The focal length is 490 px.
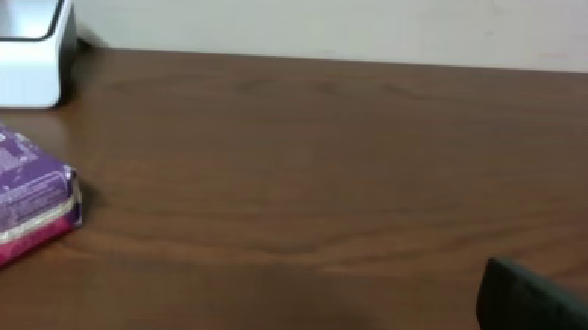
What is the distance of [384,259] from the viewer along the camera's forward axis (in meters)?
0.346

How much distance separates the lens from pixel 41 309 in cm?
27.4

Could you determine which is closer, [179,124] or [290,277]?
[290,277]

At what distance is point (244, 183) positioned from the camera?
0.396m

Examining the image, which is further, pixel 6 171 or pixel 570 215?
pixel 570 215

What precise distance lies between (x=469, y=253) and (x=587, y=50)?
436 millimetres

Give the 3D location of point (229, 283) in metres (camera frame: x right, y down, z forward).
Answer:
(-0.041, 0.074, 0.311)

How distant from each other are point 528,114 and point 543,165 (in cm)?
10.1

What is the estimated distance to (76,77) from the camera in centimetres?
51.5

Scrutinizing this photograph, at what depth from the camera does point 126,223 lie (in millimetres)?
341

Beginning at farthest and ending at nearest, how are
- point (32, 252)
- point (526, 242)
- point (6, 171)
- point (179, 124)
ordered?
point (179, 124), point (526, 242), point (32, 252), point (6, 171)

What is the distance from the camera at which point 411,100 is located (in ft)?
1.804

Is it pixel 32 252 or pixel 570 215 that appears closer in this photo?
pixel 32 252

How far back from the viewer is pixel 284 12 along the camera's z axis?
58.9 cm

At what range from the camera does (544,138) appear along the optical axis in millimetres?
510

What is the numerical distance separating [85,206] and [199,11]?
31.7 cm

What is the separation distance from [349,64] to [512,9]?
20.3 centimetres

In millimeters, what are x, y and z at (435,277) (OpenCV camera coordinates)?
(89, 72, 339)

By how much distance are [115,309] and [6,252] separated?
0.253 feet

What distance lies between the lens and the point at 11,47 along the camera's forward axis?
0.418 m

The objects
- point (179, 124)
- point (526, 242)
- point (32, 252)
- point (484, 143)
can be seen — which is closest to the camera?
point (32, 252)

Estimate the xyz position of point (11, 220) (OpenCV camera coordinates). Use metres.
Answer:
(-0.168, 0.034, 0.275)

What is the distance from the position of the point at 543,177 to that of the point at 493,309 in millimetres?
394
